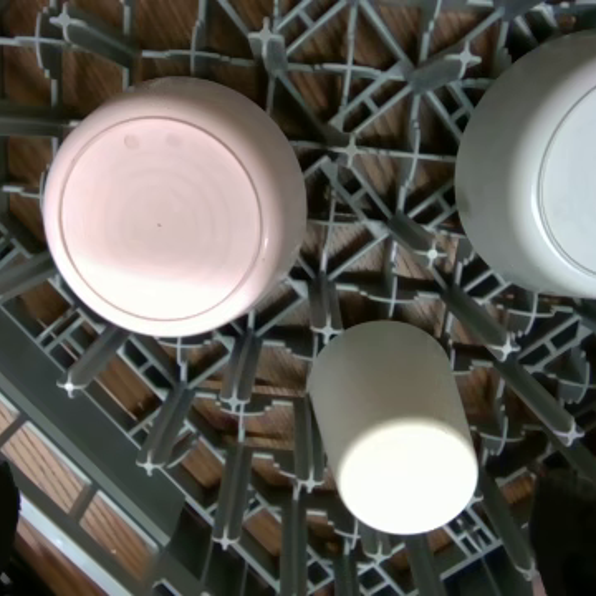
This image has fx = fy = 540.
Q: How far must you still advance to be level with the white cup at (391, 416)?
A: In the gripper's forward direction, the gap from the tips to the white cup at (391, 416) measures 9.8 cm.
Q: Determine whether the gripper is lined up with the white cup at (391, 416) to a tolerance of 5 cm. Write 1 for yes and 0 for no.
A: 0
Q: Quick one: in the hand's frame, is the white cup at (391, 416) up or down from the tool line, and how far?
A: The gripper's vertical error to the white cup at (391, 416), expressed in its own frame, is 6.2 cm down.
